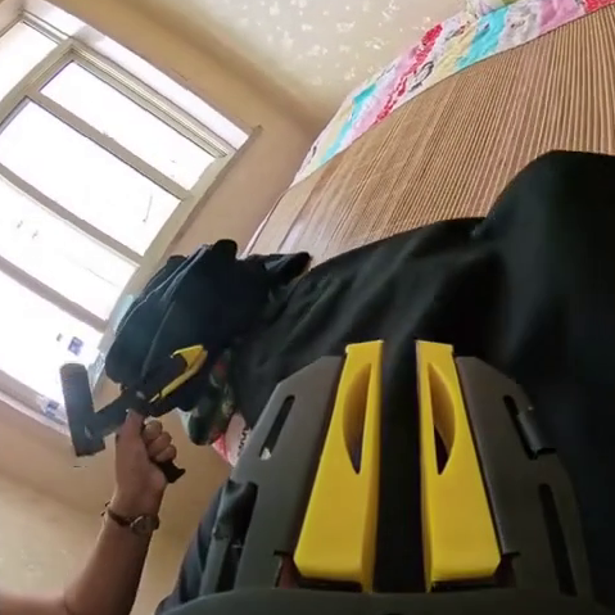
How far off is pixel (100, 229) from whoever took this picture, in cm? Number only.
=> 185.2
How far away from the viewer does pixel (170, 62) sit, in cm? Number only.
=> 186.8
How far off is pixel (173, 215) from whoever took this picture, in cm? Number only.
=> 199.0
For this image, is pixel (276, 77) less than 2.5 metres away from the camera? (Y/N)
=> Y
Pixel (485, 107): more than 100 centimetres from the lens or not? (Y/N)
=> N
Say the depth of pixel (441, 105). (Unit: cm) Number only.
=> 67.7
